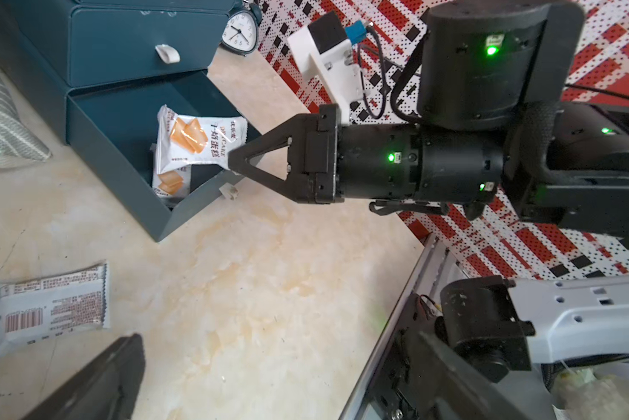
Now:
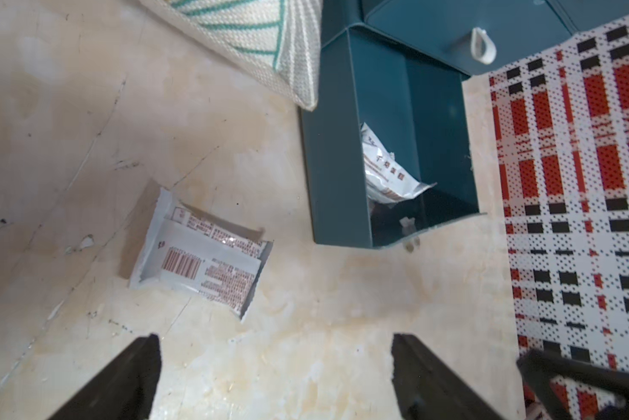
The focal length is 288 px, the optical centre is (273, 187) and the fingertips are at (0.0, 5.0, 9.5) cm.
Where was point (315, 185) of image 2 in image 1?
[128, 205]
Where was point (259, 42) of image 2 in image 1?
out of view
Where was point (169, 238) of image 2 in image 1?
[3, 310]
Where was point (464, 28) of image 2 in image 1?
[149, 50]
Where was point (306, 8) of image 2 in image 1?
out of view
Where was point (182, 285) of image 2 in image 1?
[34, 334]
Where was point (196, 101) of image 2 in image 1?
out of view
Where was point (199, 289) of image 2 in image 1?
[51, 327]
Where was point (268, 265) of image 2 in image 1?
[115, 279]
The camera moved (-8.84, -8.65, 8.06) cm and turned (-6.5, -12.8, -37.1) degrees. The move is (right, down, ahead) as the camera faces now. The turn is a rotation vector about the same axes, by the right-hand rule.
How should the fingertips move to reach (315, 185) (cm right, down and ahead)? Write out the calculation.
Same point in image 1: (128, 205)
Lens distortion: small
With the camera's turn undone = (128, 205) rotated by (6.5, 12.8, 37.1) degrees = (223, 108)
Shift in x = 223 - 315 = -92 px
Pixels from centre = 223 - 273 = -50 px
Depth = (focal length * move right - pixels from centre * move ahead) / shift = (288 * (-8.84) - (-50) * 8.06) / (-92) = (-2545.92 - (-403)) / (-92) = -2142.92 / (-92) = 23.3 cm
Right of the camera = (x - centre x) * depth / focal length = (315 - 273) * 23.3 / 288 = 3.4 cm
Down from the camera = (y - centre y) * depth / focal length = (185 - 187) * 23.3 / 288 = -0.2 cm
Offset = (right, down, depth) - fingertips = (3.4, -0.2, 23.3) - (0.0, 5.0, 9.5) = (3.4, -5.2, 13.8) cm
Between the fingers? no
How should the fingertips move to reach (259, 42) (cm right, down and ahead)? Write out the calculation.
Same point in image 1: out of view, so can't triangulate
Depth ≈ 12.7 cm
Right of the camera ≈ -0.6 cm
Down from the camera ≈ -6.0 cm
Offset = (right, down, depth) - fingertips = (-0.6, -6.0, 12.7) - (0.0, 5.0, 9.5) = (-0.6, -11.0, 3.2) cm
Between the fingers? no
